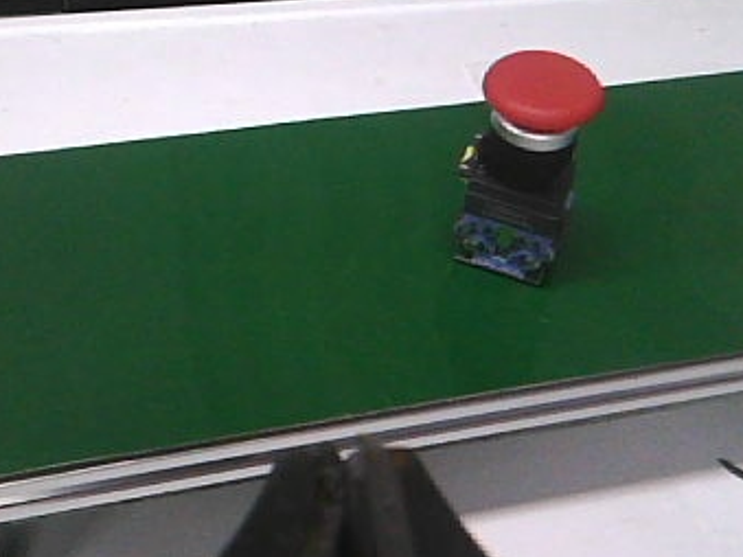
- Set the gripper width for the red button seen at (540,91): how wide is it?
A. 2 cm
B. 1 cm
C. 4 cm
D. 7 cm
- C. 4 cm
